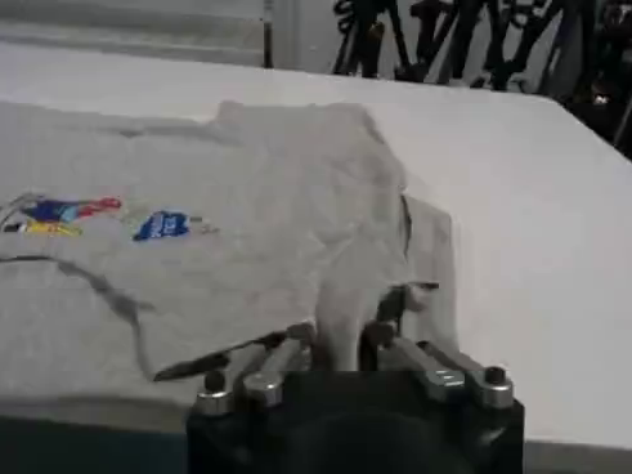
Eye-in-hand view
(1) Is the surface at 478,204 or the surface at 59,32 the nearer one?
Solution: surface at 478,204
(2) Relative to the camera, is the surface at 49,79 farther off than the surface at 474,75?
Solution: no
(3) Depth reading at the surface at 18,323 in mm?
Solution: 230
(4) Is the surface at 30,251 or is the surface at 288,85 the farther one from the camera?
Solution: surface at 288,85
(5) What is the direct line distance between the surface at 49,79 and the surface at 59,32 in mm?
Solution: 635
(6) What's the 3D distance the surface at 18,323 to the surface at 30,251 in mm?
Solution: 61
